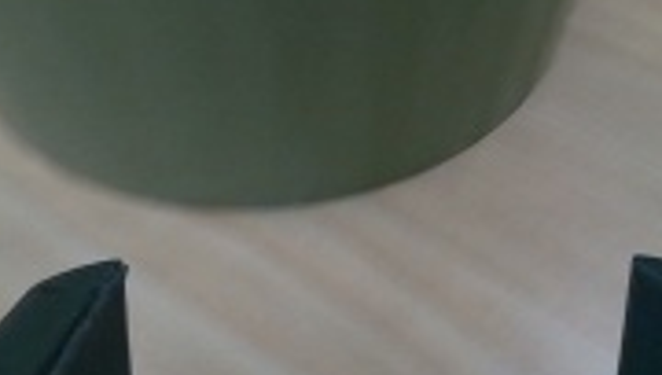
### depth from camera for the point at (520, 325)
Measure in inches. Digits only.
6

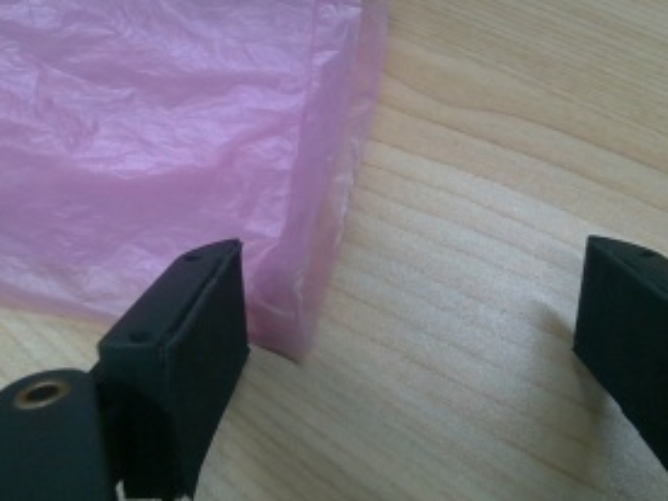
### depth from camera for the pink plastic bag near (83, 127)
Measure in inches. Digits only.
5

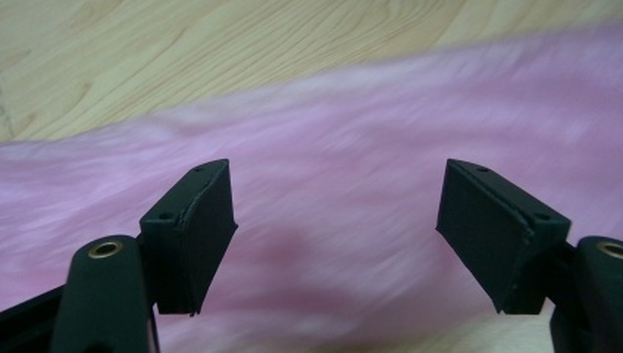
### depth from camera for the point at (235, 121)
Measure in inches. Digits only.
6

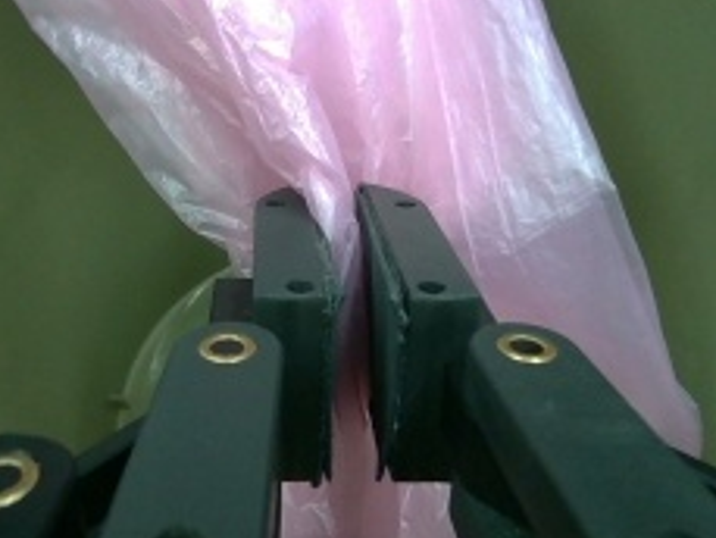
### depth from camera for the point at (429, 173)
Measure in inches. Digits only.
5

